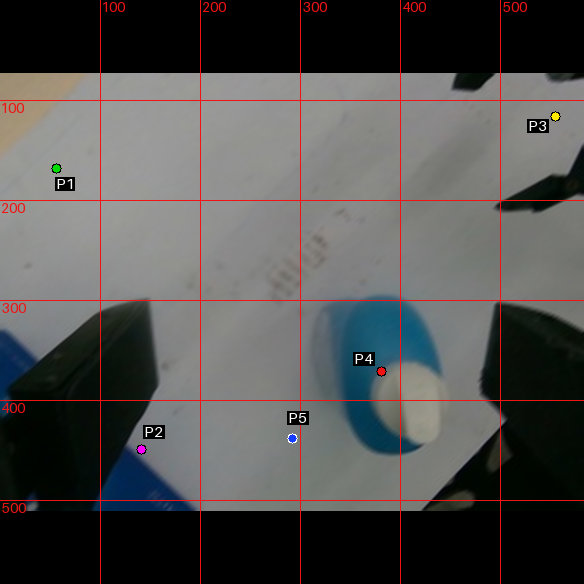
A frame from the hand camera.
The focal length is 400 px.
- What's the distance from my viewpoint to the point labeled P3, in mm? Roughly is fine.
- ~385 millimetres.
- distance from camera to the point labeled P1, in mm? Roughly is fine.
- ~360 millimetres.
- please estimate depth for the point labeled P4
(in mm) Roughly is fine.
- ~190 millimetres.
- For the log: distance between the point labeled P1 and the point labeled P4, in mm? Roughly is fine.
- ~345 millimetres.
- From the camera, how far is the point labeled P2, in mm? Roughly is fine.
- ~354 millimetres.
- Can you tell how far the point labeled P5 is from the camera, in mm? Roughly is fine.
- ~363 millimetres.
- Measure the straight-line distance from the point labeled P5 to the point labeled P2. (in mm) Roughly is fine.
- ~137 millimetres.
